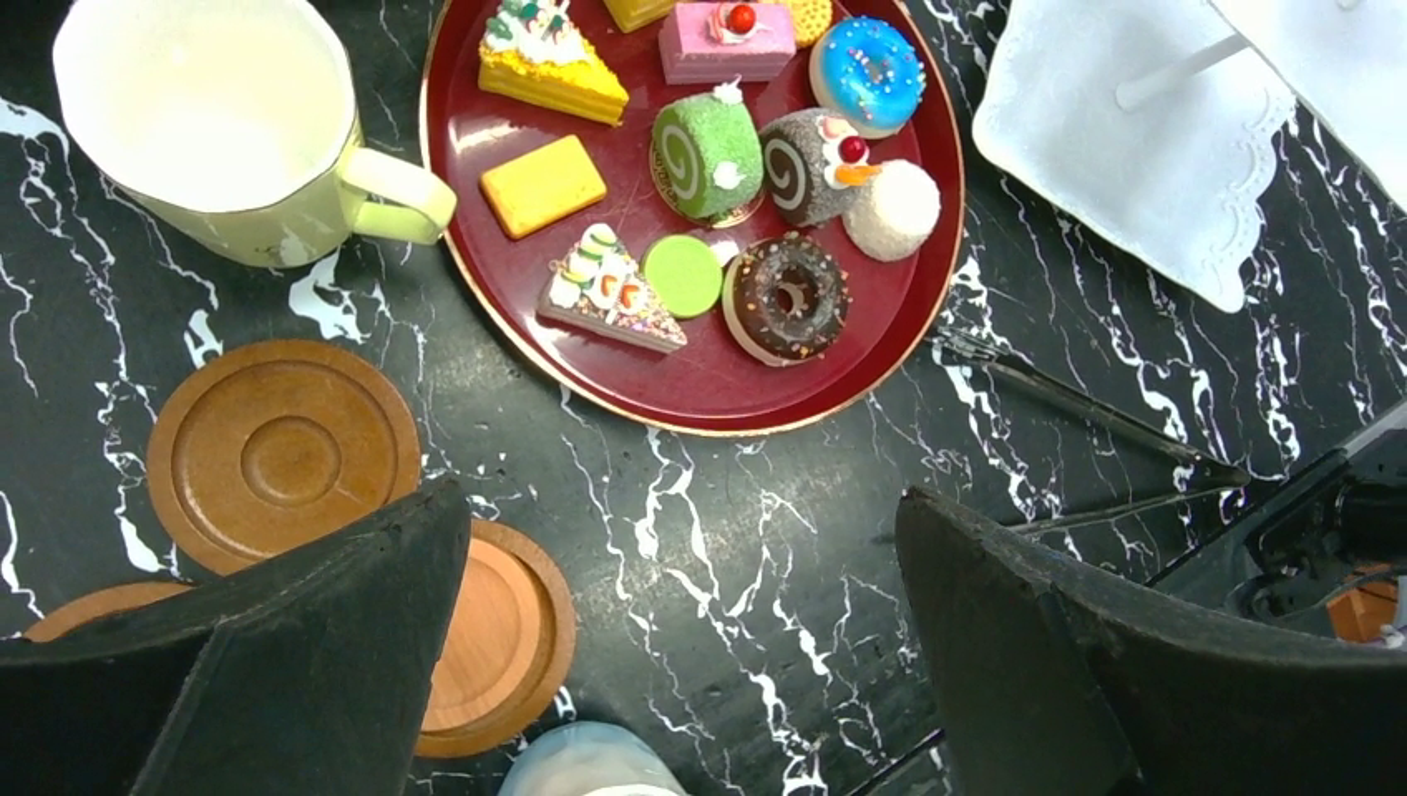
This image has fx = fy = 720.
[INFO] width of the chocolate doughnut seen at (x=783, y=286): 6.7 cm
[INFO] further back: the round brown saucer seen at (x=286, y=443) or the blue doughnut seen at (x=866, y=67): the blue doughnut
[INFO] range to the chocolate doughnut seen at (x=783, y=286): 39.5 cm
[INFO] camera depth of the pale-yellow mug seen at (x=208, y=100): 22.8 cm
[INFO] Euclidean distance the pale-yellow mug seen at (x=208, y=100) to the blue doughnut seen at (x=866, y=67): 32.4 cm
